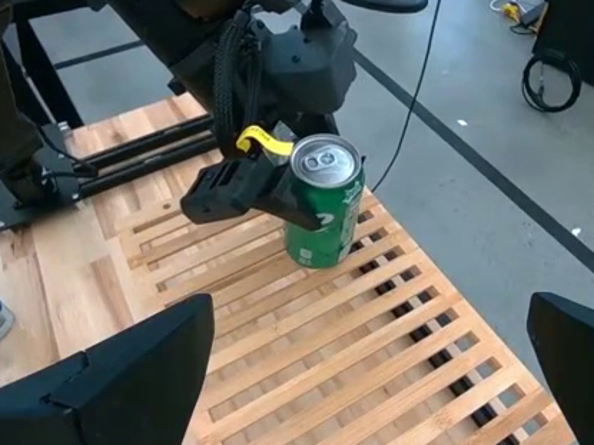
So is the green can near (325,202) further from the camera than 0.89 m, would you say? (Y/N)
N

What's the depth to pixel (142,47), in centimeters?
roughly 268 cm

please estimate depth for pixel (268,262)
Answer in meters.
roughly 0.45 m

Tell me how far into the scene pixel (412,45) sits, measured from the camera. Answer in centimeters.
roughly 255 cm

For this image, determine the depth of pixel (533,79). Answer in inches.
roughly 86 in

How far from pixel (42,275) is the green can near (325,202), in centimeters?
roughly 50 cm

